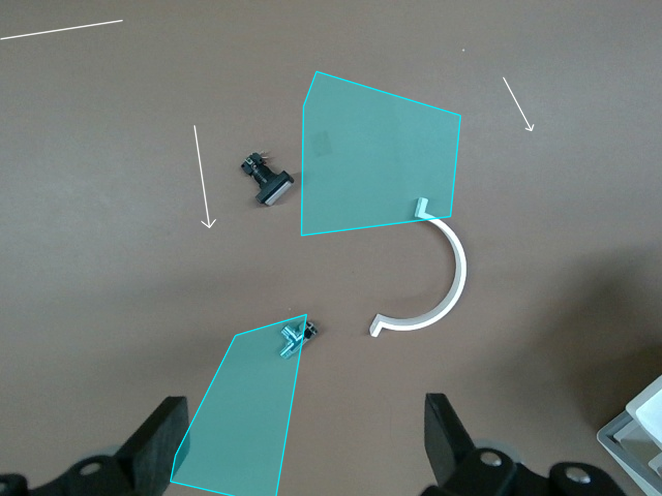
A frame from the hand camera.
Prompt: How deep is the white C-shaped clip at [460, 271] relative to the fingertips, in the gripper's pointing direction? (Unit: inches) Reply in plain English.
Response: The axial distance from the jaws to the white C-shaped clip at [460, 271] is 14.6 inches.

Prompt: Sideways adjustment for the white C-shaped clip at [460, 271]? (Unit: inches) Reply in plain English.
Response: Laterally, the white C-shaped clip at [460, 271] lies away from the gripper tips by 7.0 inches right.

